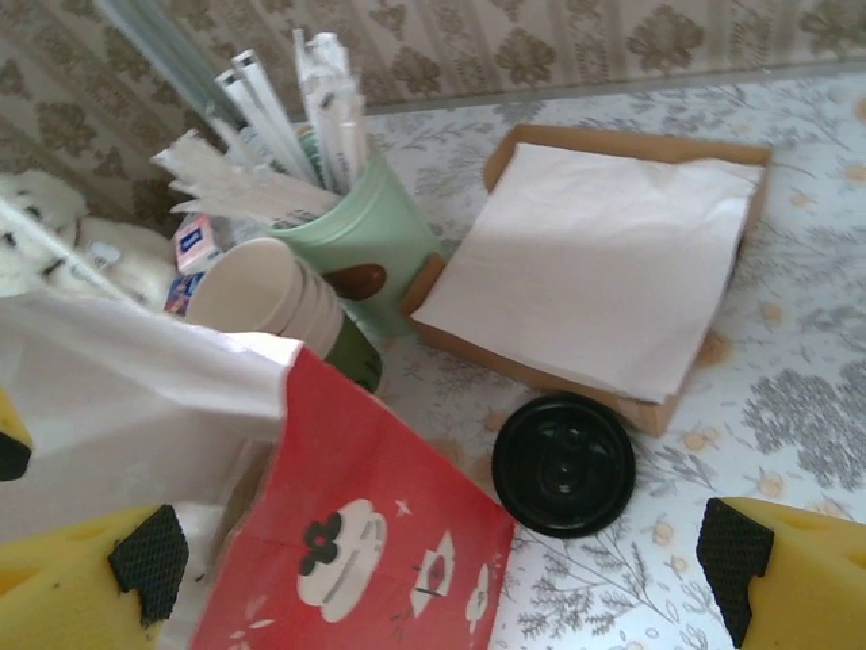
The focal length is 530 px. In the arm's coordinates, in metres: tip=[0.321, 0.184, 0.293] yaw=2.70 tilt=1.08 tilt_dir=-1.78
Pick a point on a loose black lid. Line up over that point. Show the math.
Loose black lid: pixel (563, 463)
Where the gripper would land: (629, 626)
Error right in the image ≈ -0.020 m
Error up in the image ≈ 0.094 m
Image right, in the arm's axes = (cos(yaw), sin(yaw)) = (cos(2.70), sin(2.70)) = (-0.904, 0.427)
Image up, in the arm's axes = (-sin(yaw), cos(yaw)) = (-0.427, -0.904)
Move = error right × image right + error up × image up = -0.020 × (-0.904, 0.427) + 0.094 × (-0.427, -0.904) = (-0.022, -0.094) m
New position = tip + move = (0.321, 0.184) + (-0.022, -0.094) = (0.299, 0.090) m
Distance to move = √((-0.022)² + (-0.094)²) = 0.097 m
Lined up before moving (within 0.02 m)? 0.097 ≥ 0.02, so no
